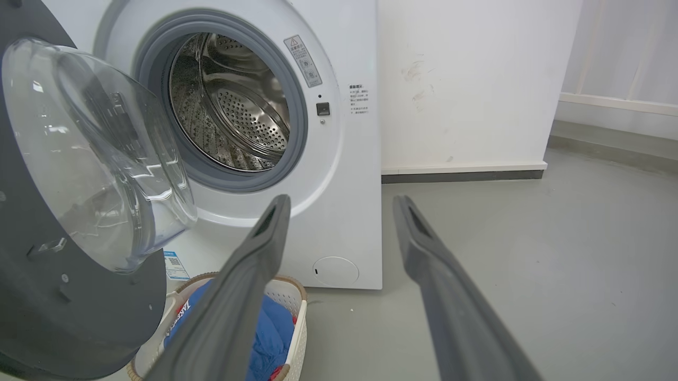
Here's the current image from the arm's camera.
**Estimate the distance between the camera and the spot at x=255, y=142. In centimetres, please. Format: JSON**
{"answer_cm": 91.7}

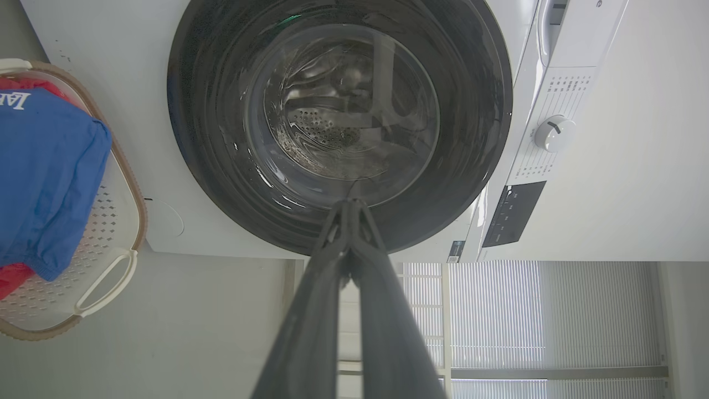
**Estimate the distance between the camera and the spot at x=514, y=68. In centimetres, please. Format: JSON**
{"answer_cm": 36.6}

